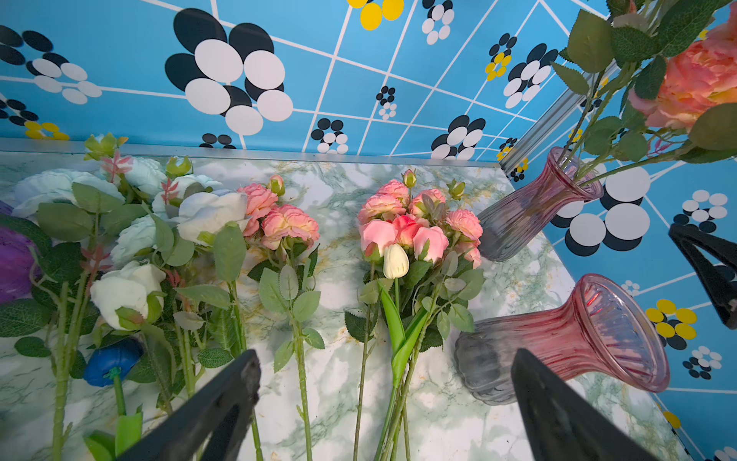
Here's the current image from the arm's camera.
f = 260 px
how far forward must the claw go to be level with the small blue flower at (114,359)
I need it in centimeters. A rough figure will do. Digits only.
9
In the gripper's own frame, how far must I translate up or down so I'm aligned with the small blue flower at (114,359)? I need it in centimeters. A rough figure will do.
13 down
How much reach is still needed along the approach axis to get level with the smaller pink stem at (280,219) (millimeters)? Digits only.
241
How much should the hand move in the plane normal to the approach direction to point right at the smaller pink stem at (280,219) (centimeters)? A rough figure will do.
13 to the left and 7 down
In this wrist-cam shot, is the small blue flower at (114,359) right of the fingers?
No.
